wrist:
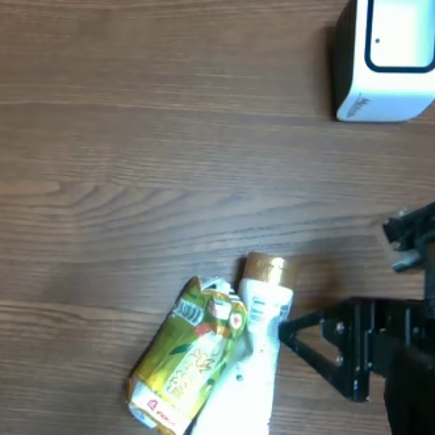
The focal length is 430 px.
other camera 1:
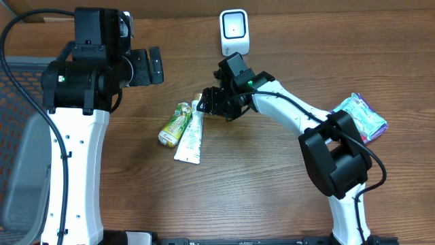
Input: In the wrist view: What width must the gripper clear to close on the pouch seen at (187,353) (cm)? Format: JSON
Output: {"value_cm": 6.7}
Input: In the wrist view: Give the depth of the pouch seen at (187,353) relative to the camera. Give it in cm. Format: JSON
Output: {"value_cm": 36.6}
